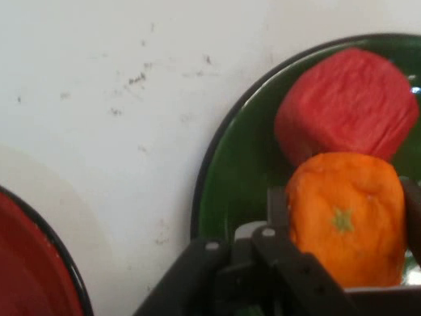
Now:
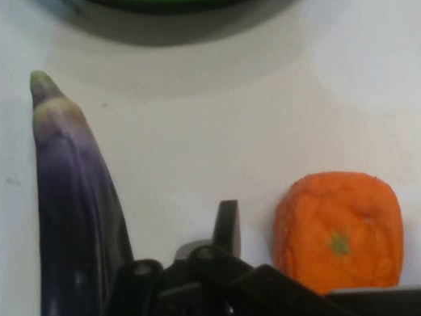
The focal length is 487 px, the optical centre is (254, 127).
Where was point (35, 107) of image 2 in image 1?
out of view
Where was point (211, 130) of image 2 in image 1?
out of view
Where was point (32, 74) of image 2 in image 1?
out of view
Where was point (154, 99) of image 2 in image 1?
out of view
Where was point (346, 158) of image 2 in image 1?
out of view
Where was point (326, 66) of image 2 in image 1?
out of view
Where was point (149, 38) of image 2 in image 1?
out of view
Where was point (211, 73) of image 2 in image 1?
out of view
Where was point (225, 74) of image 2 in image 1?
out of view
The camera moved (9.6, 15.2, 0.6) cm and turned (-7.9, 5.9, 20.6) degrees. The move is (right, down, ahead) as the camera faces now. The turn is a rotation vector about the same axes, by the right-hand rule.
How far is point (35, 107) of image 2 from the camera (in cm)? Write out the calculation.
Same point in image 1: out of view, so can't triangulate
Depth by eye: about 22.8 cm
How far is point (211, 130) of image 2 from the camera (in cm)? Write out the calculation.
Same point in image 1: out of view, so can't triangulate
Depth by eye: about 25.0 cm
